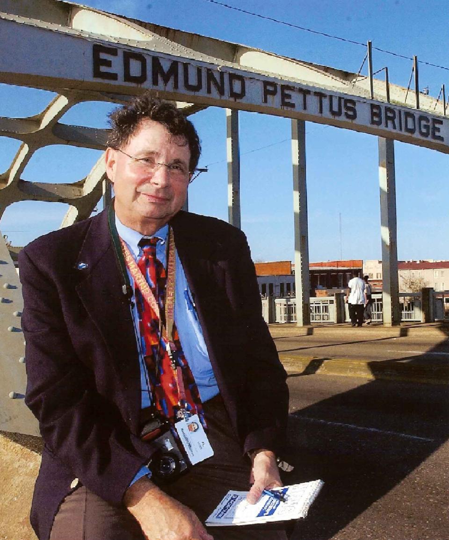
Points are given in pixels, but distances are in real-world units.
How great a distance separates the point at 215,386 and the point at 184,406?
0.18m

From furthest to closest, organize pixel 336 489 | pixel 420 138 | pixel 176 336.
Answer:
pixel 420 138
pixel 336 489
pixel 176 336

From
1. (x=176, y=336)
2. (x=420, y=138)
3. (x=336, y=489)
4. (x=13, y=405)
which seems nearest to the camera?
(x=176, y=336)

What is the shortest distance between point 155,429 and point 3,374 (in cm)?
135

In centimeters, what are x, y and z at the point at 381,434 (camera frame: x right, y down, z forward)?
(151, 158, 536)

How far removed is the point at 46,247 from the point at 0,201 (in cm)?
3125

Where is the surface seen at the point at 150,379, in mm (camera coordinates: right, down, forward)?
(-291, 432, 2203)

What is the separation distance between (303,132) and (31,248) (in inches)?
734

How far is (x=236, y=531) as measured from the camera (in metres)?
2.05

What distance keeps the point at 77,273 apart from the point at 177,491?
932 mm

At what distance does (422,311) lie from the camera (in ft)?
62.7

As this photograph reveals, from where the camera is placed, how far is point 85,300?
2170 millimetres

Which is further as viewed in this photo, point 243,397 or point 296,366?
point 296,366

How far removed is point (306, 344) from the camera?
14234 mm

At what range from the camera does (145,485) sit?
194 cm

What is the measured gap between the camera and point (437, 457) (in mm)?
4648

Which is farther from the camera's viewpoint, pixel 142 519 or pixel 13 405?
pixel 13 405

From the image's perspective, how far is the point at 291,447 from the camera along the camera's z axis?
94.2 inches

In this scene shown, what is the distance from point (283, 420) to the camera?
2363 millimetres

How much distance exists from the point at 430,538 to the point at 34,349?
8.33ft

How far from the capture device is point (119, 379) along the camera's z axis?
2.12 meters

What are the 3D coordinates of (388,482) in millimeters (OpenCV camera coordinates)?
(1215, 1570, 4129)

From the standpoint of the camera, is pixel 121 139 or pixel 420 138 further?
pixel 420 138
